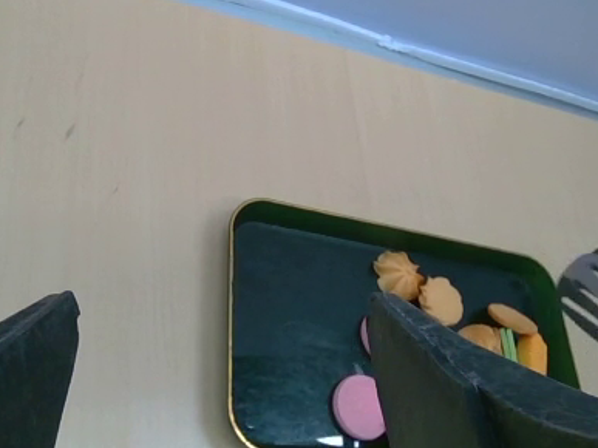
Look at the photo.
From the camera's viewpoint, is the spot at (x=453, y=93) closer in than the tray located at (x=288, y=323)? No
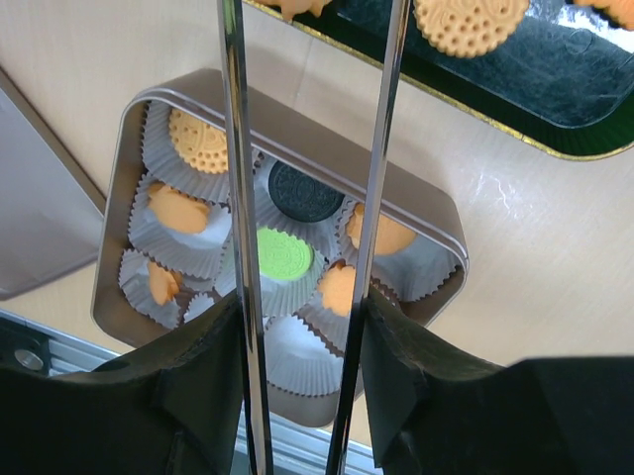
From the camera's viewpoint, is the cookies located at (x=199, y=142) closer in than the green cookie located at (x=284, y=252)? Yes
